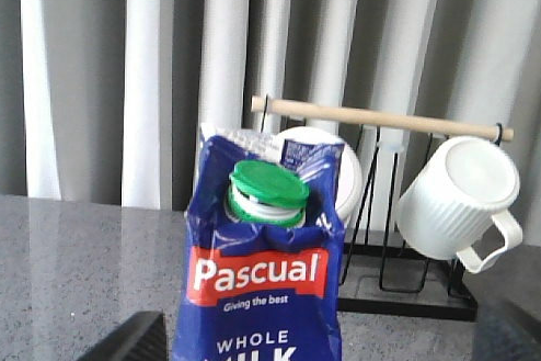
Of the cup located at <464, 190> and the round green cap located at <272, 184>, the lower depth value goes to the round green cap.
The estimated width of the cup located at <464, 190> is 10 centimetres.
